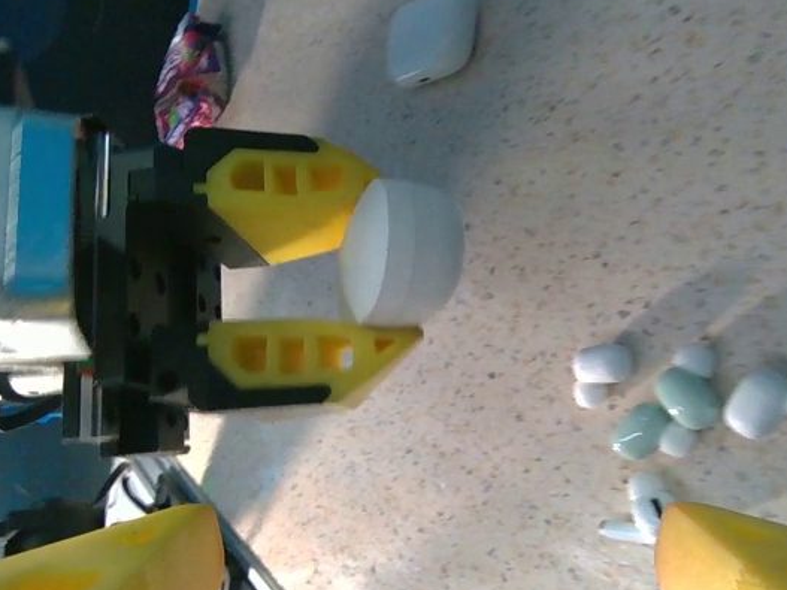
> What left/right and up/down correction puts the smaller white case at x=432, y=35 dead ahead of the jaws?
Approximately 0.0 inches to the left and 2.7 inches up.
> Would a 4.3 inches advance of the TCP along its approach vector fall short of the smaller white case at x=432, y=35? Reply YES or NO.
YES
